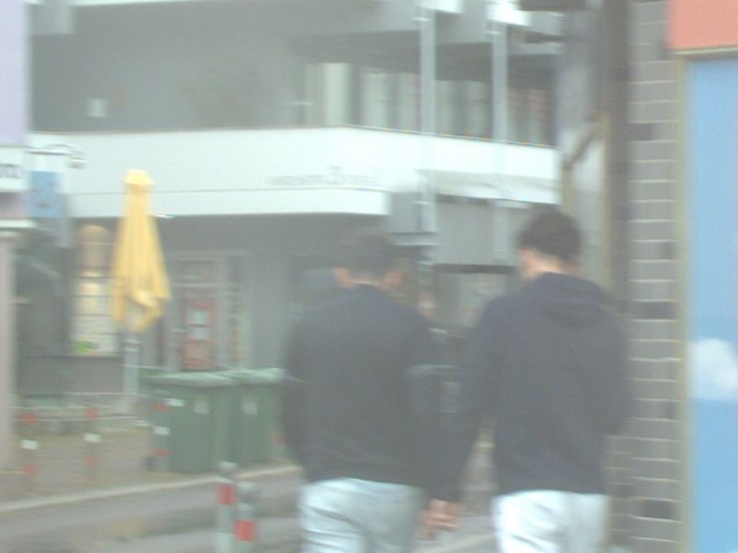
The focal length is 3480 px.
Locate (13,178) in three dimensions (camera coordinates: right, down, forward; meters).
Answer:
(-3.71, -1.03, 36.53)

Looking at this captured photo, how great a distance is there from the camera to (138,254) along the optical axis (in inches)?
2336

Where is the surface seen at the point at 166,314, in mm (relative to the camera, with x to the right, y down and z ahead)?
(-2824, 527, 48702)

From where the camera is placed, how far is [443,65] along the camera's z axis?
6315 cm

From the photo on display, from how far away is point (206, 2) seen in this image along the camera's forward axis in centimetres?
5883

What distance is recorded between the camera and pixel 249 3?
58.4 m

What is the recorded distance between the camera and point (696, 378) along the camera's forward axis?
11301 mm

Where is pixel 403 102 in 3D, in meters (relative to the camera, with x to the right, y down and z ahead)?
(0.62, -3.05, 61.67)

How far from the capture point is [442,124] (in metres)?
58.2

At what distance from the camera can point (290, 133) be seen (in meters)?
56.4

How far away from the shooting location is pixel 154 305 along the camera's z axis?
160ft

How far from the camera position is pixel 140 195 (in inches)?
2271
